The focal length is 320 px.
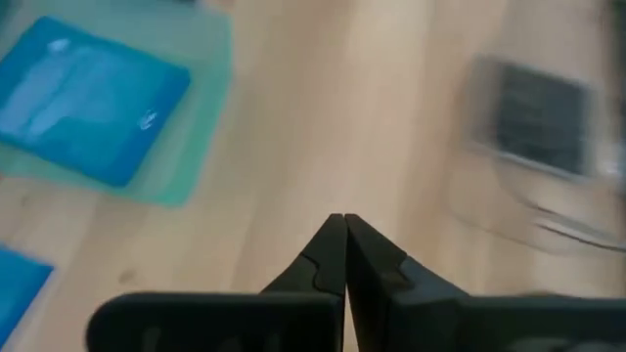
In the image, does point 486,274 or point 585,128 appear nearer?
point 486,274

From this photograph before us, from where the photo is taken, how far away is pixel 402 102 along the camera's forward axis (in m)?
0.350

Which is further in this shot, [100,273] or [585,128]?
[585,128]

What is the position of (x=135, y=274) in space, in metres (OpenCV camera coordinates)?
(-0.155, 0.088, 0.277)

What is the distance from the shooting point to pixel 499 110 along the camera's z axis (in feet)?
1.167

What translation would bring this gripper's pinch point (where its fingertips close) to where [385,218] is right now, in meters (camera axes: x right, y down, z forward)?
(0.061, 0.025, 0.201)

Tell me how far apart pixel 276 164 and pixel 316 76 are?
0.112 meters

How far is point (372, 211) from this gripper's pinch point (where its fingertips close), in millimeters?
209

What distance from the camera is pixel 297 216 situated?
304mm

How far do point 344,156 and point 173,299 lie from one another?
0.975 feet

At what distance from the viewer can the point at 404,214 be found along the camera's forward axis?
313mm

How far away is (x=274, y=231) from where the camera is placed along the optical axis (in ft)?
0.978

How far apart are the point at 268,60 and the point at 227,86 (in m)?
0.056

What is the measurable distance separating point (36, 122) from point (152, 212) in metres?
0.137

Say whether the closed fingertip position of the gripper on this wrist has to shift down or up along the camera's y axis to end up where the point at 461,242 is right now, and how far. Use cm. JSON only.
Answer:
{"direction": "down", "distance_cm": 4.9}

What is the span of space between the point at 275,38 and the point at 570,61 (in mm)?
360

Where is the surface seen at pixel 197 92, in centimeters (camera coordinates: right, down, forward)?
(-12.1, -8.6, 33.4)

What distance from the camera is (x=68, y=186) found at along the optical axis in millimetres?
295

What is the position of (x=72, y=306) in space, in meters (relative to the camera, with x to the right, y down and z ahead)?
(-0.202, 0.112, 0.266)

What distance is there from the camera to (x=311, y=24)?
372 mm

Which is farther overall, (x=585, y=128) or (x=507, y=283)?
(x=585, y=128)

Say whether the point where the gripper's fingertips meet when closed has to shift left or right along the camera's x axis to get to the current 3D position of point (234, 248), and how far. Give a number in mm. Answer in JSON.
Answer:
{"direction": "left", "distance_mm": 82}

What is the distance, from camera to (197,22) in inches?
14.08

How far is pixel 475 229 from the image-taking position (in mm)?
315

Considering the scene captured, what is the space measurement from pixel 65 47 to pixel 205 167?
0.188 m
